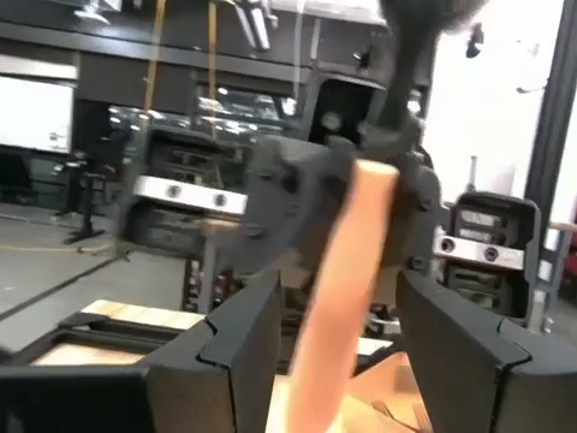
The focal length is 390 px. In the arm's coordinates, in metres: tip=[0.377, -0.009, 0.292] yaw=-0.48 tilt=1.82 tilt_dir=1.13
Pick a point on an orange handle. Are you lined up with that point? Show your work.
Orange handle: pixel (335, 277)
Spot straight below the gripper: (339, 288)
Error right in the picture ≈ -0.001 m
Error up in the picture ≈ 0.000 m
Picture right, in the arm's axes = (cos(yaw), sin(yaw)) = (cos(-0.48), sin(-0.48)) = (0.887, -0.462)
Picture up, in the arm's axes = (-sin(yaw), cos(yaw)) = (0.462, 0.887)
Move = error right × picture right + error up × picture up = -0.001 × (0.887, -0.462) + 0.000 × (0.462, 0.887) = (-0.001, 0.000) m
New position = tip + move = (0.377, -0.009) + (-0.001, 0.000) = (0.376, -0.009) m
Distance to move = √((-0.001)² + 0.000²) = 0.001 m
Lined up (within 0.02 m)? 0.001 < 0.02, so yes
